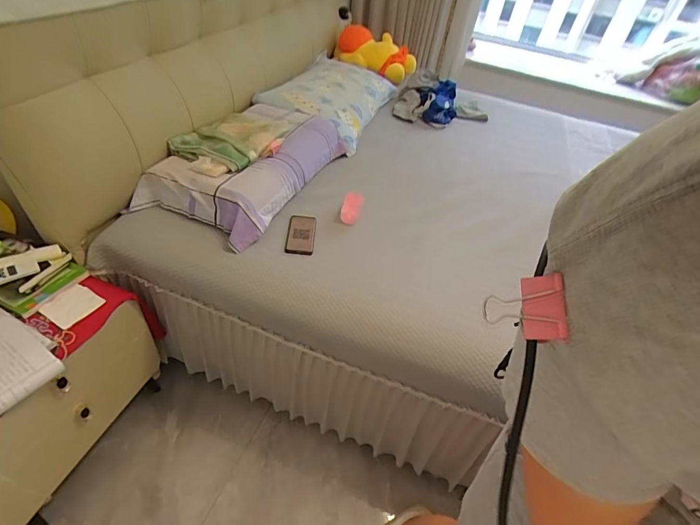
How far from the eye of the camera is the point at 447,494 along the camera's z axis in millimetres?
1137

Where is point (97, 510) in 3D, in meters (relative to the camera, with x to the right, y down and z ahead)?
(-0.667, 0.653, 1.044)

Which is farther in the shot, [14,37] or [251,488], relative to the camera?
[251,488]

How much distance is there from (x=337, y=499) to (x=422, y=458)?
264 mm

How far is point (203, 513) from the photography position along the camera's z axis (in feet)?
3.481

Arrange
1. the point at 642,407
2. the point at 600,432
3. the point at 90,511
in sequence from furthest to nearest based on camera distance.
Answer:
the point at 90,511
the point at 600,432
the point at 642,407

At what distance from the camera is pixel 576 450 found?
243 millimetres

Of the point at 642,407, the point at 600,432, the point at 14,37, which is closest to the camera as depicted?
the point at 642,407

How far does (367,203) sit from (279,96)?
70.3 cm

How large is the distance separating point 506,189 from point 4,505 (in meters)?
1.687

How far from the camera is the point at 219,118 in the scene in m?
1.369

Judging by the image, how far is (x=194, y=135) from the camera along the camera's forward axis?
122.2 centimetres

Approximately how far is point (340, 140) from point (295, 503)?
4.000ft

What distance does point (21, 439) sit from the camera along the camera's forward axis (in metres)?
0.801

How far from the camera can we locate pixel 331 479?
3.729ft

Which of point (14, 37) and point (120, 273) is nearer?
point (14, 37)

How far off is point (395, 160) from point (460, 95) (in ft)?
2.786

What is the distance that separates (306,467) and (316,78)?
1527 millimetres

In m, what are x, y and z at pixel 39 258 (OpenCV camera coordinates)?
(-0.748, -0.011, 0.952)

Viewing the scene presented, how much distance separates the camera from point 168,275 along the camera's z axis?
1.037 metres

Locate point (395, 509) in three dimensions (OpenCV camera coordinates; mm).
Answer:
(132, 709, 1140)

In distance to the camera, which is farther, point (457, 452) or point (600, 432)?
point (457, 452)

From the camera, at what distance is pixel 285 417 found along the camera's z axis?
123.6cm
